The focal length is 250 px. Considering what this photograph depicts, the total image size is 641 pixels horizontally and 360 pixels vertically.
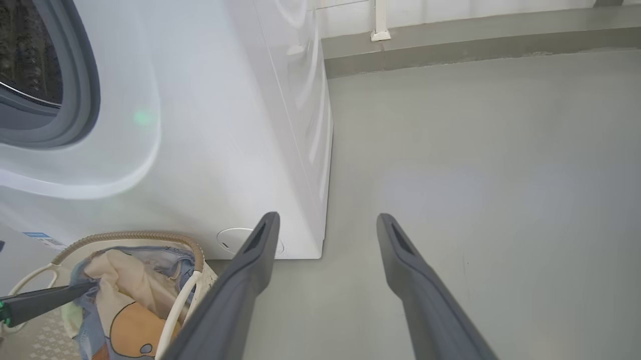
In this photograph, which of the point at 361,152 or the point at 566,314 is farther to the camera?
the point at 361,152

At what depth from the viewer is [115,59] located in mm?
197

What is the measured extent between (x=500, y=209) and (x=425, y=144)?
21.2 cm

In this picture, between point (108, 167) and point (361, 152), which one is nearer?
point (108, 167)

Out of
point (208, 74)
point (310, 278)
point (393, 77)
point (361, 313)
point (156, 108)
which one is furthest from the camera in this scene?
point (393, 77)

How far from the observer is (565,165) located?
466mm

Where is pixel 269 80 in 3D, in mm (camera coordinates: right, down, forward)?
(-46, -86, 215)

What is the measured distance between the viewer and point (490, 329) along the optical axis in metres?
0.320

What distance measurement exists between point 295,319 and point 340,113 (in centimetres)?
54.7

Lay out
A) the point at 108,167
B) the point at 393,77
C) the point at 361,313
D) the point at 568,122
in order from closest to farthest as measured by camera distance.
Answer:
the point at 108,167 < the point at 361,313 < the point at 568,122 < the point at 393,77

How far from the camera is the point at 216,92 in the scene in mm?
193

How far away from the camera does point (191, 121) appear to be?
216 millimetres

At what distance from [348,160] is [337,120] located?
17.1 cm

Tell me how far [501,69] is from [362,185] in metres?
0.619

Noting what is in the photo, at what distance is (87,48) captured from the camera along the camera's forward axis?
7.52 inches

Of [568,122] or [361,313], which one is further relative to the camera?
[568,122]

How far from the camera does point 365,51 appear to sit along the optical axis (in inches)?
32.48

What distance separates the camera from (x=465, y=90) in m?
0.691

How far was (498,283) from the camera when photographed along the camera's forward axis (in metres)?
0.355

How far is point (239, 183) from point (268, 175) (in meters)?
0.040

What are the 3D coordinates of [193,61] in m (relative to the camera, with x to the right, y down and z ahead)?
(-0.094, -0.085, 0.176)

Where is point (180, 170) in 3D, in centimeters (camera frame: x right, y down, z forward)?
(-15.4, -0.8, 26.5)

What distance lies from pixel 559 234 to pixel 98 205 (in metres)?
0.706
